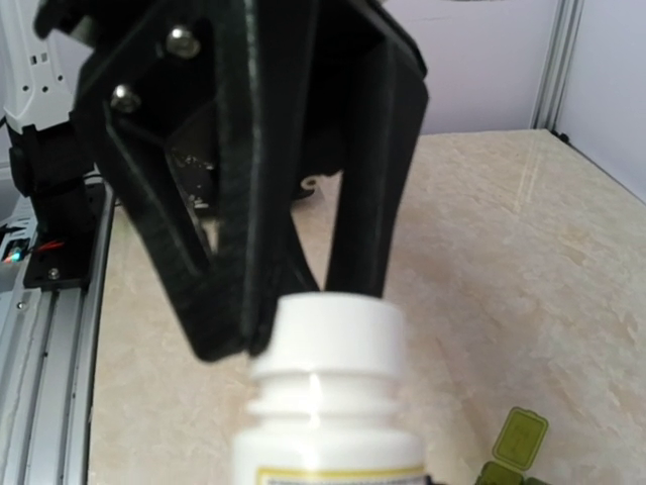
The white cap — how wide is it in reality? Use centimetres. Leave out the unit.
1.3
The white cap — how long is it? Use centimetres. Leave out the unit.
2.3
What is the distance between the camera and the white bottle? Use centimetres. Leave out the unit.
7.8
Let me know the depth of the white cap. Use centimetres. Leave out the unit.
8.0
